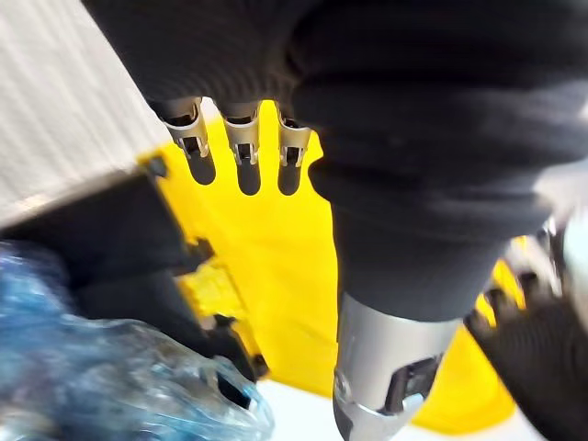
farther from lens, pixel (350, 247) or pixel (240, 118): Pixel (240, 118)
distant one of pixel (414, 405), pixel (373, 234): Pixel (414, 405)
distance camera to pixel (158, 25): 66mm
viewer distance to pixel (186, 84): 82mm
